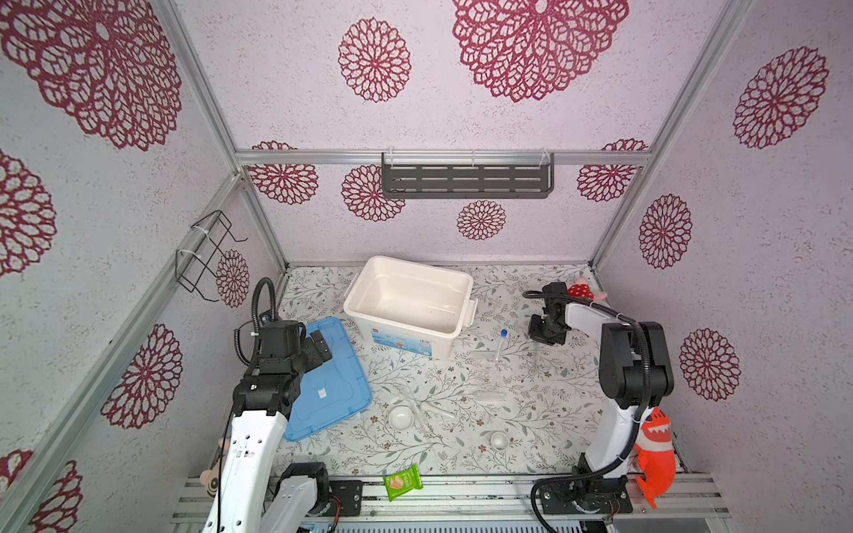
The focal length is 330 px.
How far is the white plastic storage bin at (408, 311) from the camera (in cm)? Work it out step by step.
Actual size ≈ 28.0 cm
Edge pixels: (401, 357), (416, 265)
Size in the image = √((416 − 401)² + (357 − 265)²) = 93 px
Depth = focal length × actual size ÷ size in the image = 330 × 28.0 ÷ 93 = 99.4 cm
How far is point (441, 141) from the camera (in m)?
0.930
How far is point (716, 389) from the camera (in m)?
0.775
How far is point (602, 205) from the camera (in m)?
1.102
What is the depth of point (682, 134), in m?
0.872
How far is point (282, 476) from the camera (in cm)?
65.2
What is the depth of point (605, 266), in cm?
124.8
